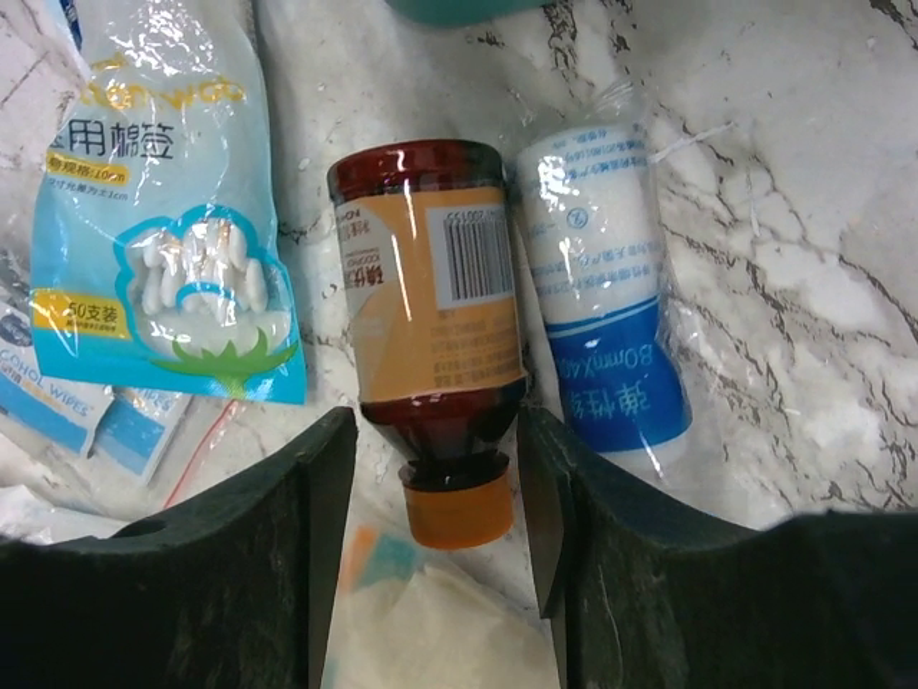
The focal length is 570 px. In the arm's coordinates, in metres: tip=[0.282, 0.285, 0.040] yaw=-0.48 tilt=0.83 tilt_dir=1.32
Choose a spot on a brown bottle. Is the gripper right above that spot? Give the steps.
Brown bottle: pixel (419, 204)
Spot straight below the gripper: (435, 416)
Error right in the picture ≈ 0.002 m
Error up in the picture ≈ 0.052 m
Picture right, in the arm's axes = (cos(yaw), sin(yaw)) = (cos(-0.48), sin(-0.48)) = (0.887, -0.462)
Picture up, in the arm's axes = (-sin(yaw), cos(yaw)) = (0.462, 0.887)
Move = error right · picture right + error up · picture up = 0.002 · (0.887, -0.462) + 0.052 · (0.462, 0.887) = (0.026, 0.045) m
Goal = tip + move = (0.282, 0.285) + (0.026, 0.045) = (0.308, 0.330) m
Length of the move = √(0.026² + 0.045²) = 0.052 m
Lined up (within 0.02 m)? 0.052 ≥ 0.02, so no
